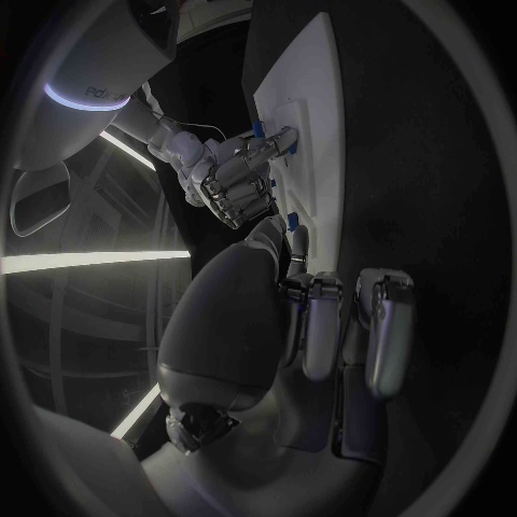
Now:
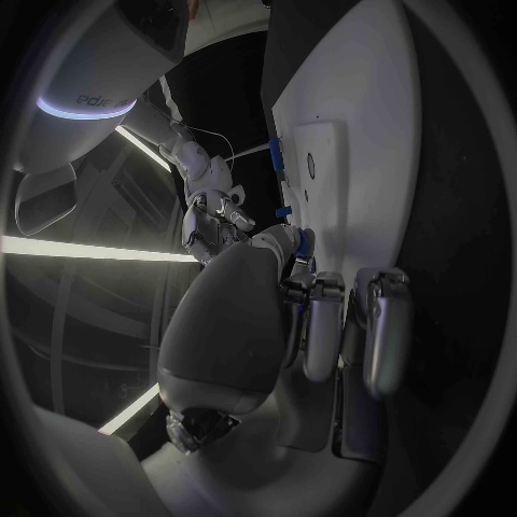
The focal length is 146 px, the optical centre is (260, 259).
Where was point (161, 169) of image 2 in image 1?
[143, 169]
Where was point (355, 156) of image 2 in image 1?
[315, 118]
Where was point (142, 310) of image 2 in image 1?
[136, 313]
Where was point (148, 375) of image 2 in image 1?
[148, 377]
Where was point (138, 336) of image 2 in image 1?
[134, 340]
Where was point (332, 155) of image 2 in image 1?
[300, 121]
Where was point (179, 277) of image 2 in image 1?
[169, 275]
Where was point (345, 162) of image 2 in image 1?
[309, 124]
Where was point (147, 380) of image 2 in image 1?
[147, 382]
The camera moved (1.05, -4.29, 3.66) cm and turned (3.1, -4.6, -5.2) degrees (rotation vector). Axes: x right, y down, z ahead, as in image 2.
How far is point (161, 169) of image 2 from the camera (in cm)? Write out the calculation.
In image 1: (143, 169)
Lens distortion: too large to triangulate
Depth ≈ 211.3 cm
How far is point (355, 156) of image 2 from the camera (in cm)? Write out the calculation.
In image 1: (315, 118)
Lens distortion: too large to triangulate
Depth ≈ 6.8 cm
